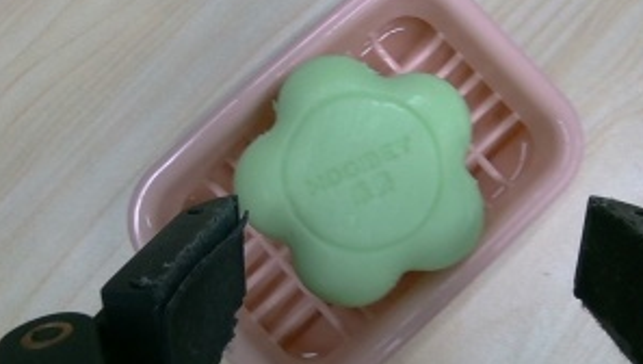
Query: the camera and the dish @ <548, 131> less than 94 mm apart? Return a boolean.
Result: false
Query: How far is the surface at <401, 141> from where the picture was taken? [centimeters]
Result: 11.3
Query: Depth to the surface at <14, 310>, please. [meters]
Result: 0.170
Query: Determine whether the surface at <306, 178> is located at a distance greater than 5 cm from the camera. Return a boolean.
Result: true
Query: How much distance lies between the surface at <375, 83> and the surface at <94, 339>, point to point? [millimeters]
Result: 83
